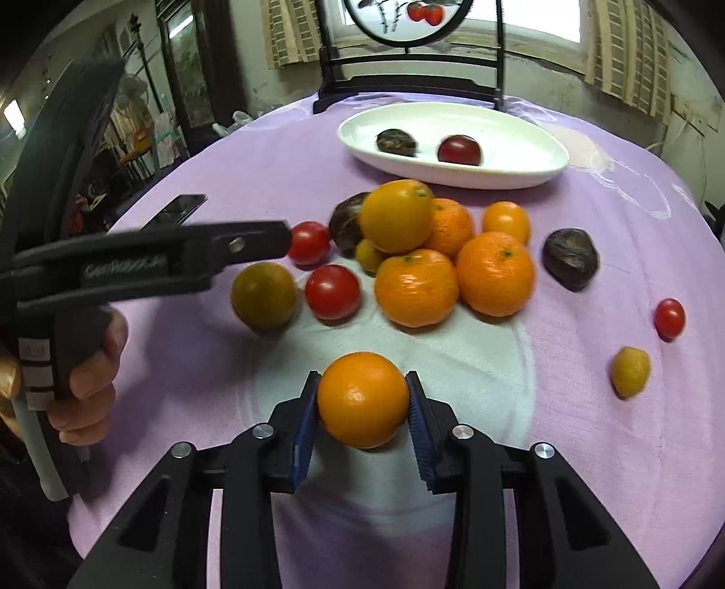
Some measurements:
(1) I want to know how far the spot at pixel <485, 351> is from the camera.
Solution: 0.134 m
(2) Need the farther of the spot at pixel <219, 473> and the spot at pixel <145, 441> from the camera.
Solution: The spot at pixel <145, 441>
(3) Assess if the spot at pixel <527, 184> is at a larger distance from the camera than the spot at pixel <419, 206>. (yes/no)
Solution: Yes
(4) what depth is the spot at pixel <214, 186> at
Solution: 0.295 m
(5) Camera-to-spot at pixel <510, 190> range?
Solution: 0.214 m
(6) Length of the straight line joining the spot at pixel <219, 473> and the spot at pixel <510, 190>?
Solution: 0.280 m
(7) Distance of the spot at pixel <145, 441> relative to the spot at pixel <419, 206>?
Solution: 0.209 m
